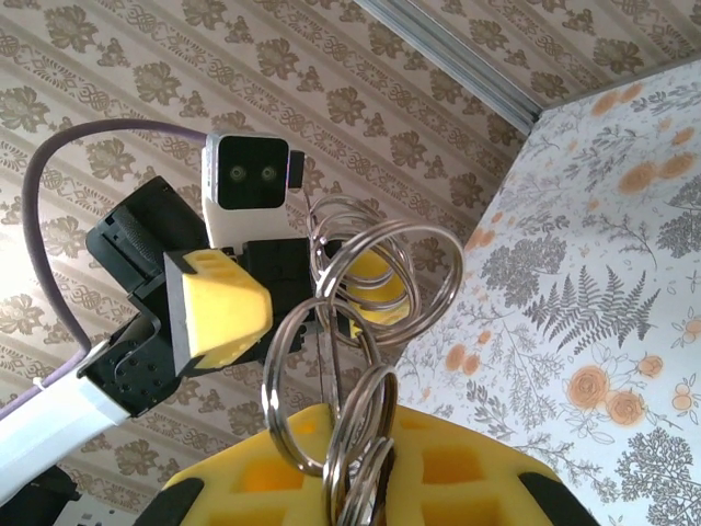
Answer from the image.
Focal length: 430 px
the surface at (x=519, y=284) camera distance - 21.5 in
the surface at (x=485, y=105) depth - 31.5 in
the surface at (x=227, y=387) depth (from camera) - 29.3 in
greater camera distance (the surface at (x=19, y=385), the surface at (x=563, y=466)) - the surface at (x=19, y=385)
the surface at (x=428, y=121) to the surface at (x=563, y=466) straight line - 23.6 in
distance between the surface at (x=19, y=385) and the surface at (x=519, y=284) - 30.4 in
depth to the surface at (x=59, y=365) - 26.9 in
